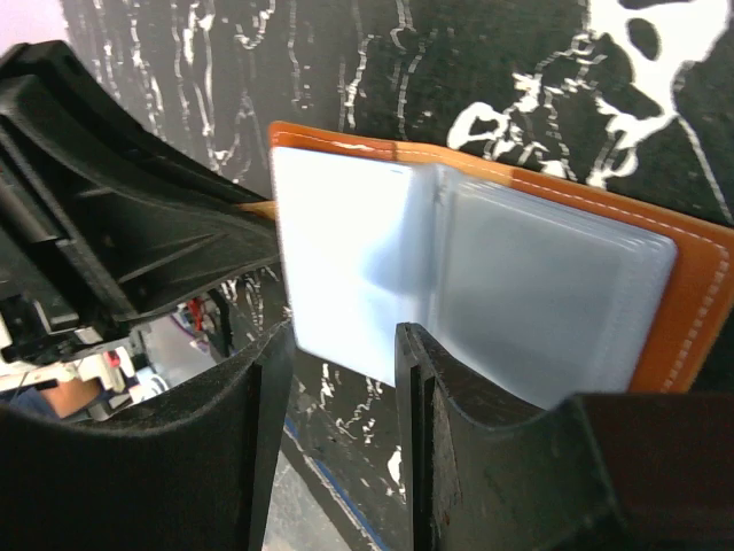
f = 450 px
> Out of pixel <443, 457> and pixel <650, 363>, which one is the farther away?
pixel <650, 363>
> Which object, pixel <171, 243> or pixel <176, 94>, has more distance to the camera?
pixel <176, 94>
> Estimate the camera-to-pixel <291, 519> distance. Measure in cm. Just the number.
46.1
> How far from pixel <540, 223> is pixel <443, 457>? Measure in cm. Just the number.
6.6
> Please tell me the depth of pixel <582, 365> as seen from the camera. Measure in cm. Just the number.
11.8
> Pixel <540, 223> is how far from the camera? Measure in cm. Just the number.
11.4
